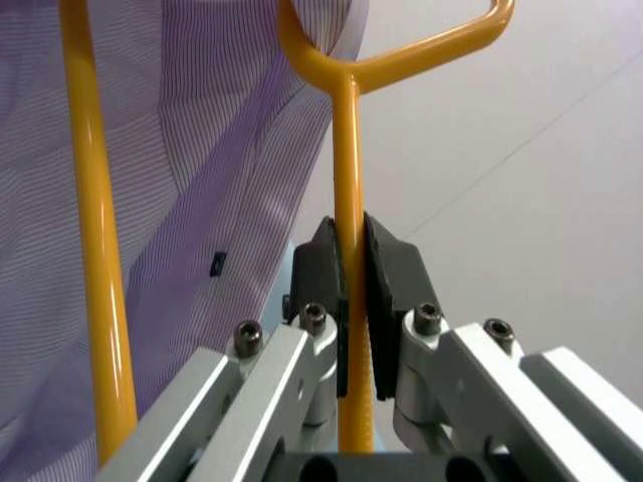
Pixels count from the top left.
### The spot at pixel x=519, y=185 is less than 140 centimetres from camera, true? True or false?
true

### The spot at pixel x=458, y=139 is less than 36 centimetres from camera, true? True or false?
false

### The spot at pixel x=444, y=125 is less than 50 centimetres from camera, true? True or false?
false

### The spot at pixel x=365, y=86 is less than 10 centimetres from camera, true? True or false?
false

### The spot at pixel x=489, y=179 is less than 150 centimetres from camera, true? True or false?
true

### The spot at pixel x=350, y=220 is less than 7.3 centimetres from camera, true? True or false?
false

